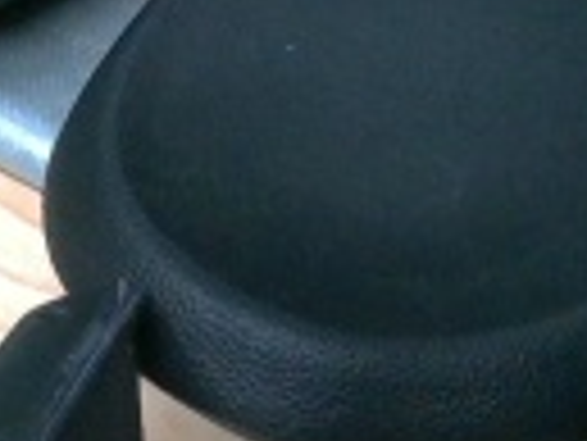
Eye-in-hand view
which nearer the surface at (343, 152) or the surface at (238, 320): the surface at (238, 320)
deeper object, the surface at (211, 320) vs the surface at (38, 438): the surface at (211, 320)
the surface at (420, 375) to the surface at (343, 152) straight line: 3.4 cm
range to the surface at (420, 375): 8.6 cm
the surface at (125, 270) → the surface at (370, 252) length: 2.4 cm
